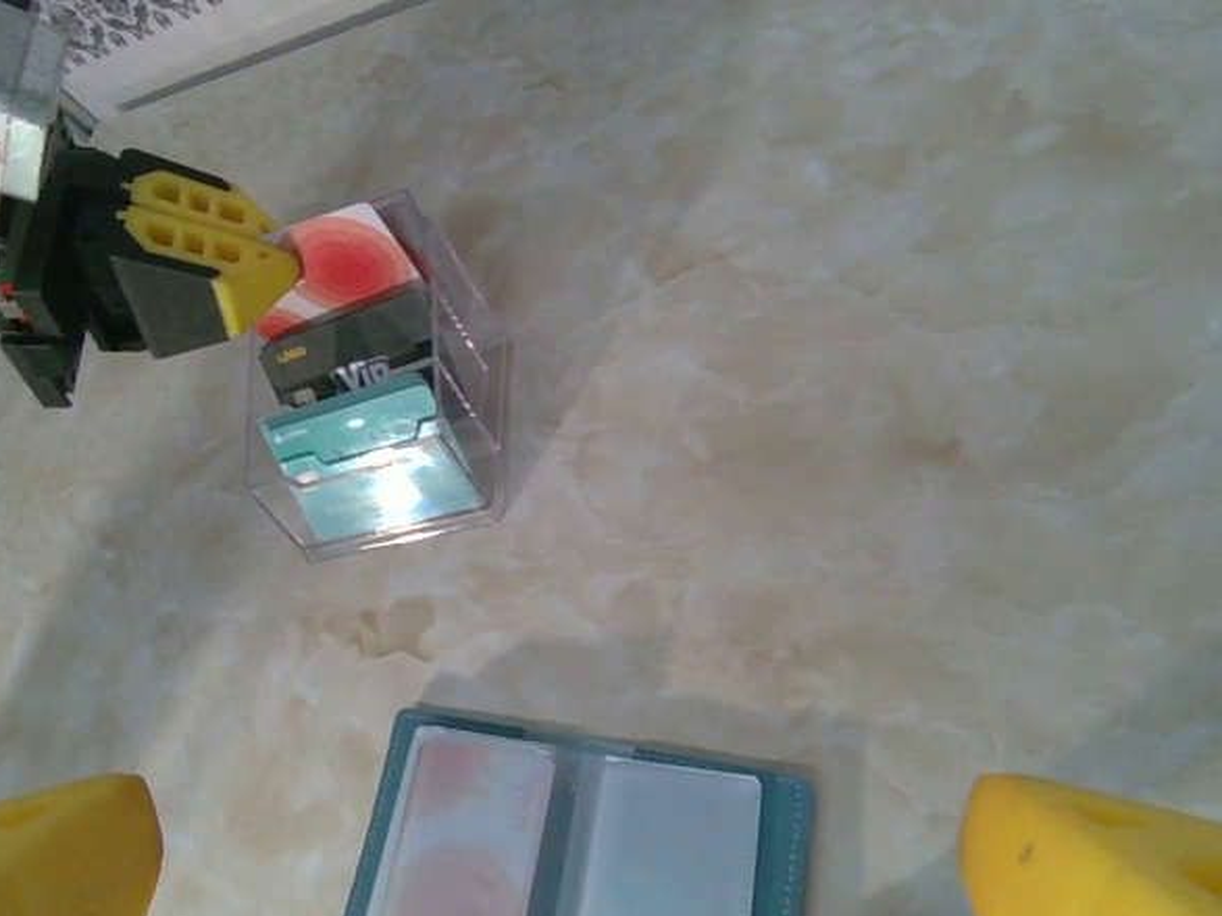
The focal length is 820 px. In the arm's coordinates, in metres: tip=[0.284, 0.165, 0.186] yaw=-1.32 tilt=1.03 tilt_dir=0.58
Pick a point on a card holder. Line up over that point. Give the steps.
Card holder: at (577, 877)
Spot straight below the gripper: (847, 892)
Error right in the image ≈ -0.081 m
Error up in the image ≈ 0.006 m
Image right, in the arm's axes = (cos(yaw), sin(yaw)) = (cos(-1.32), sin(-1.32)) = (0.248, -0.969)
Image up, in the arm's axes = (-sin(yaw), cos(yaw)) = (0.969, 0.248)
Move = error right × image right + error up × image up = -0.081 × (0.248, -0.969) + 0.006 × (0.969, 0.248) = (-0.014, 0.080) m
New position = tip + move = (0.284, 0.165) + (-0.014, 0.080) = (0.270, 0.245) m
Distance to move = √((-0.014)² + 0.080²) = 0.081 m
Already lined up (within 0.02 m)? 0.081 ≥ 0.02, so no
